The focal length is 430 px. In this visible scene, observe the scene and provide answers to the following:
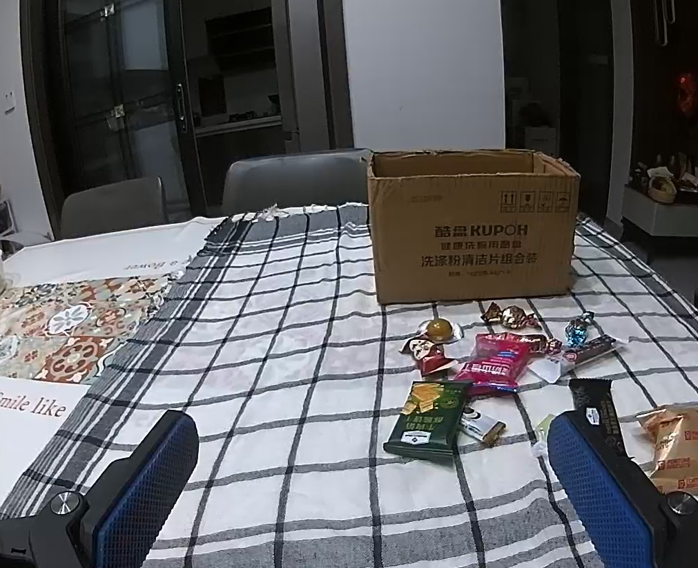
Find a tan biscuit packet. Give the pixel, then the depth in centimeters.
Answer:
(679, 449), 21.0 centimeters

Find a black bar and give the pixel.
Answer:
(597, 418)

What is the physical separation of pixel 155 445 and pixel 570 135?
12.330 feet

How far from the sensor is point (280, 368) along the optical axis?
40.5 cm

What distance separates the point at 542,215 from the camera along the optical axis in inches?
16.72

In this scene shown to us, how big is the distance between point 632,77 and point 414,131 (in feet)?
5.59

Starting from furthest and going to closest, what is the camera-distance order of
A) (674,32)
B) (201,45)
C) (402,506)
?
(201,45) > (674,32) > (402,506)

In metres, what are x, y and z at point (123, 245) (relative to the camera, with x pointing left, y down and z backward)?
(0.504, -0.087, -0.849)

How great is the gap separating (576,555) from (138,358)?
1.501ft

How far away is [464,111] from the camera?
4.885 ft

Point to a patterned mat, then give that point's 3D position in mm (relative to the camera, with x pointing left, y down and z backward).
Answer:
[47, 328], at (466, 65, -531)

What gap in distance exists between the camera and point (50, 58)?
1497 millimetres

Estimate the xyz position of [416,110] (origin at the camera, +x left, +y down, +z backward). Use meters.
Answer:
(-0.250, -0.660, -1.503)

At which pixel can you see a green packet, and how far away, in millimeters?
(427, 419), 301 millimeters

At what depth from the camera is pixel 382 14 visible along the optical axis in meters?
1.34

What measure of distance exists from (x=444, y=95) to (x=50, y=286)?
4.656ft

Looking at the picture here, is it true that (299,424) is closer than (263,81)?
Yes

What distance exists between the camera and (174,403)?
0.37 metres

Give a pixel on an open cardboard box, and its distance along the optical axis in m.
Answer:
(471, 231), 0.441 m

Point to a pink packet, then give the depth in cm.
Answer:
(493, 364), 34.3 cm

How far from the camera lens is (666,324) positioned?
0.39m

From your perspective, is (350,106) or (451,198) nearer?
(451,198)

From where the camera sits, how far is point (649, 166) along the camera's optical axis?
2.14 metres
